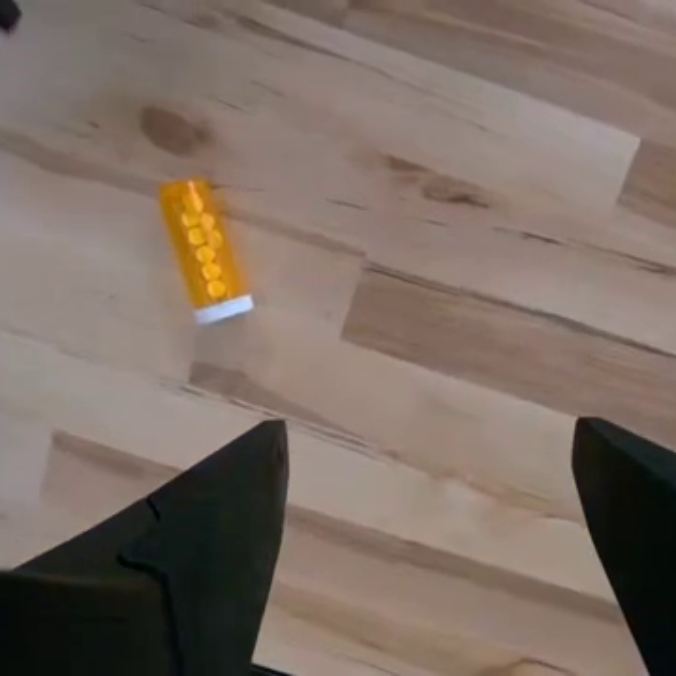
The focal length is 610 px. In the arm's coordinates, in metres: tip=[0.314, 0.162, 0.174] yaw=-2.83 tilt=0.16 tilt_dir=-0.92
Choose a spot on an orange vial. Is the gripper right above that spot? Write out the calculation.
Orange vial: pixel (222, 299)
Spot straight below the gripper: (425, 300)
Gap right in the image ≈ -0.091 m
Gap up in the image ≈ 0.002 m
Image right, in the arm's axes = (cos(yaw), sin(yaw)) = (cos(-2.83), sin(-2.83)) = (-0.952, -0.307)
Image up, in the arm's axes = (-sin(yaw), cos(yaw)) = (0.307, -0.952)
Move = gap right * image right + gap up * image up = -0.091 * (-0.952, -0.307) + 0.002 * (0.307, -0.952) = (0.087, 0.026) m
Goal = tip + move = (0.314, 0.162) + (0.087, 0.026) = (0.401, 0.188) m
Length of the move = sqrt(0.087^2 + 0.026^2) = 0.091 m
Lined up (within 0.02 m)? 0.091 >= 0.02, so no
